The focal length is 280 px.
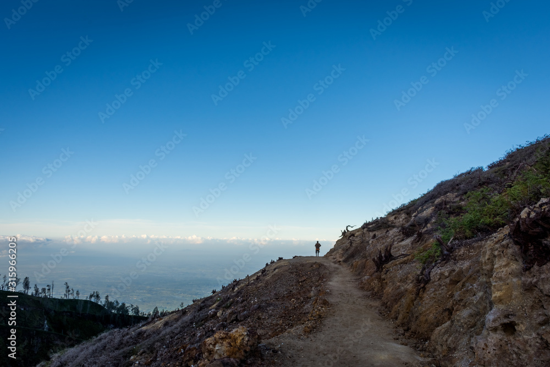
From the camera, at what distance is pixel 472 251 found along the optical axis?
9.46m

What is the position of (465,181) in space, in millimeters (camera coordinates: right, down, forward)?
(12816, -111, 18625)

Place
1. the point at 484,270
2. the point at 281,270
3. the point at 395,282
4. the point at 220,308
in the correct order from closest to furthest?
the point at 484,270
the point at 395,282
the point at 220,308
the point at 281,270

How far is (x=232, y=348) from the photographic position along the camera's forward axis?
7.56 metres

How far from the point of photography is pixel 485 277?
7051mm

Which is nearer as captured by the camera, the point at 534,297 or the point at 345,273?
the point at 534,297

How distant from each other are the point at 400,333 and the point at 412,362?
2.04 m

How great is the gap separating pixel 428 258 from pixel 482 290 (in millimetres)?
4394

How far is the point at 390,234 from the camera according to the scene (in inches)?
774

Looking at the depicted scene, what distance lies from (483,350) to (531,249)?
7.89 ft

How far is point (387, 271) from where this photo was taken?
13.6 metres

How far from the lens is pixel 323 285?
15.2 metres

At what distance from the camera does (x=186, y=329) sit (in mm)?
15000

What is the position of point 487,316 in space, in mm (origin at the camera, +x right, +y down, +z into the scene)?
(4728, 2948, 6160)

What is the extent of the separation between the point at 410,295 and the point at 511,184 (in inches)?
280

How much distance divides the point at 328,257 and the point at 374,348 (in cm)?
1862

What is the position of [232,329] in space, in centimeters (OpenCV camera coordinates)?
(-129, 442, 836)

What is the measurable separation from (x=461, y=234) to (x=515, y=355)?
6908 millimetres

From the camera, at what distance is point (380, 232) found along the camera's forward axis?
22.2m

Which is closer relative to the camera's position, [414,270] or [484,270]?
[484,270]

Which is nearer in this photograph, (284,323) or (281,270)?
(284,323)

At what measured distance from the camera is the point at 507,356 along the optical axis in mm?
5355

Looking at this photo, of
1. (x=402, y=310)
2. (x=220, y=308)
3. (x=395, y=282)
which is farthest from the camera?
(x=220, y=308)
